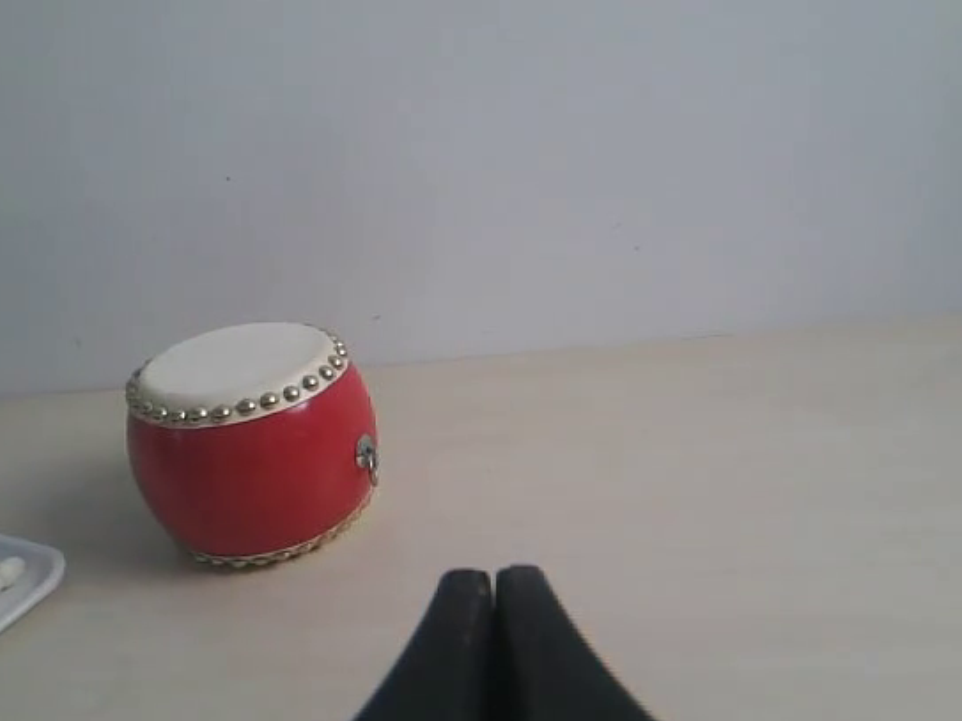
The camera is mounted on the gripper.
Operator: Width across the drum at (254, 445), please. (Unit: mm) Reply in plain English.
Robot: Measured across, the drum at (254, 445) comes to 134 millimeters.
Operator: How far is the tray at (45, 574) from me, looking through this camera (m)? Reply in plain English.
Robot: The z-distance from the camera to the tray at (45, 574) is 0.502 meters.
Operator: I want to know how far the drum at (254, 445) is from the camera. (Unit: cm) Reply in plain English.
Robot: The estimated depth of the drum at (254, 445) from the camera is 45.2 centimeters.
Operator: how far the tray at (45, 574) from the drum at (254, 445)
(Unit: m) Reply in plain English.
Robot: The distance separating the tray at (45, 574) and the drum at (254, 445) is roughly 0.159 meters.
